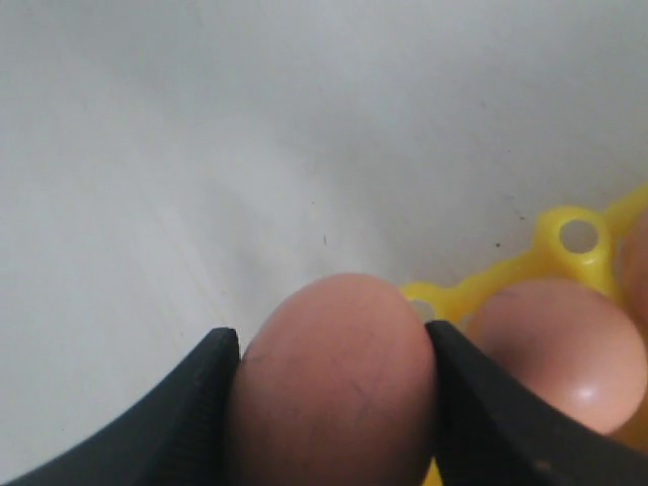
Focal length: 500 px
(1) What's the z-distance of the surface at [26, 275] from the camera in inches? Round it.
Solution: approximately 9 inches
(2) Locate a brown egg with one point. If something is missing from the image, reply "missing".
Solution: [334, 396]
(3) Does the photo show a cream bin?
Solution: no
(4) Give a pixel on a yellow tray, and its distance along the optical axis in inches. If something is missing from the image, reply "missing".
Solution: [577, 265], 5 inches
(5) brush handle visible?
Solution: no
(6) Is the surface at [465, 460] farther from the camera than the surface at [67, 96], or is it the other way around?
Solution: the surface at [67, 96]
